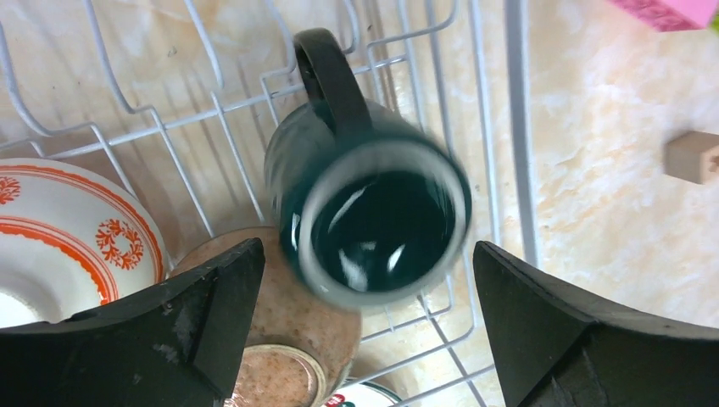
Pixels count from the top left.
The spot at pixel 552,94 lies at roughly 27.0 cm from the camera.
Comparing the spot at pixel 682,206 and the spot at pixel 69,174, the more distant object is the spot at pixel 682,206.
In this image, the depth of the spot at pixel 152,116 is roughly 21.4 cm.
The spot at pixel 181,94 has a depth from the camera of 21.3 cm.
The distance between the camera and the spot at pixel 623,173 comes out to 31.3 cm.
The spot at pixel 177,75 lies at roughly 20.9 cm from the camera.
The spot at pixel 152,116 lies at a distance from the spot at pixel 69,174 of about 5.3 cm.
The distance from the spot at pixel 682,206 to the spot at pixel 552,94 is 20.0 cm.
